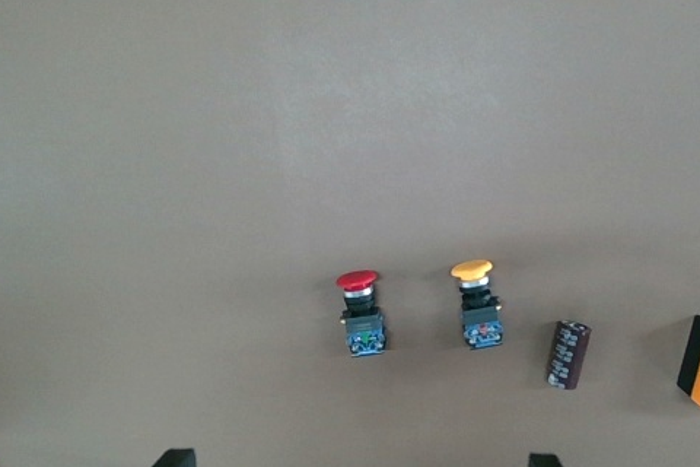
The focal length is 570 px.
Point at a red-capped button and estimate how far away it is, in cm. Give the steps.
Position in the image: (358, 280)
Opposite edges: (337, 280), (374, 280)
Span in pixels = 374 - 337 = 37 px
Physical span ~ 3.6 cm
Distance = focal length * physical span / span in pixels = 570 * 3.6 / 37 = 55.5 cm
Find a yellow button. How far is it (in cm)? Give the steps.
Position in the image: (470, 270)
Opposite edges: (451, 270), (489, 270)
Span in pixels = 489 - 451 = 38 px
Physical span ~ 3.6 cm
Distance = focal length * physical span / span in pixels = 570 * 3.6 / 38 = 54.0 cm
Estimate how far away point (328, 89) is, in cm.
52.5
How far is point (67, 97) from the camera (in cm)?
53.4
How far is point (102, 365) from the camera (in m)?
0.581
